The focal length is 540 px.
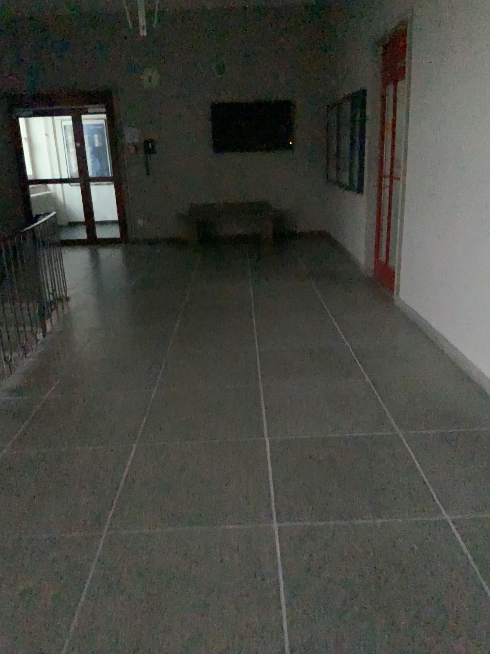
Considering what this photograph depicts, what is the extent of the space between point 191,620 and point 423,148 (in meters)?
3.72

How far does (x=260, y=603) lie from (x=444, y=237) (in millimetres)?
2888

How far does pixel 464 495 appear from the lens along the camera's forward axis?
231 cm

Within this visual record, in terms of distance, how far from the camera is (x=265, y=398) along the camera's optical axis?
3.28 m

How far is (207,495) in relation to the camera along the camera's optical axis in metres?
2.39

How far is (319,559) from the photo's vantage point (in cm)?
199

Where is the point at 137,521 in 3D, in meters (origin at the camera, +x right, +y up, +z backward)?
(-0.44, -0.83, -2.25)

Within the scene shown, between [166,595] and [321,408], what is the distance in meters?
1.50

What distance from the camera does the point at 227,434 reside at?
9.49 feet

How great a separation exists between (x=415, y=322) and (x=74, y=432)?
2.82 meters

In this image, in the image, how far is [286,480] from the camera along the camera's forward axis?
97.4 inches

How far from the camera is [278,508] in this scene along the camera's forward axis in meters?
2.29

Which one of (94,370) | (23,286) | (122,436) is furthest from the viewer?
(23,286)

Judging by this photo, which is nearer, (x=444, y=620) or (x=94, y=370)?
(x=444, y=620)

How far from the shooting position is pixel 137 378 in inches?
144

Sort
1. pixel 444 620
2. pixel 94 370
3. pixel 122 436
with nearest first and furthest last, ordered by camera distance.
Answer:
pixel 444 620 → pixel 122 436 → pixel 94 370

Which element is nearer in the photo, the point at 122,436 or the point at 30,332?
the point at 122,436

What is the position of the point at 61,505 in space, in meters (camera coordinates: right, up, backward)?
(-0.79, -0.81, -2.37)

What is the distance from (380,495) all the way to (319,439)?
53cm

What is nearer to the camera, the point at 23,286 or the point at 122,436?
the point at 122,436

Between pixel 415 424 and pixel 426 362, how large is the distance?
876mm

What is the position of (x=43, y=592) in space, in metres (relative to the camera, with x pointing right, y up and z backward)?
(-0.70, -0.95, -1.89)

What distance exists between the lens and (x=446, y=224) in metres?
3.81
